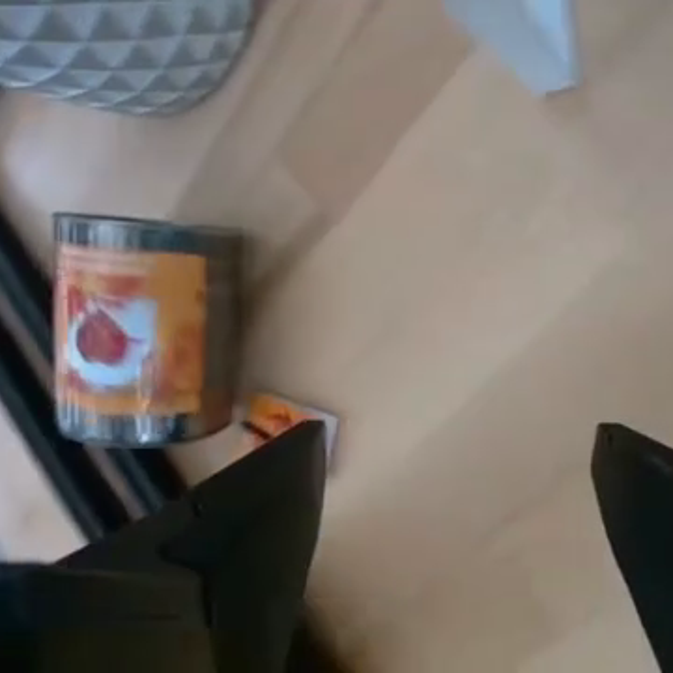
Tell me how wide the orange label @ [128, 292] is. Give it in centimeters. ~5.9 cm
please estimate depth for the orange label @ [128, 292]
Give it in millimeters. ~242 mm
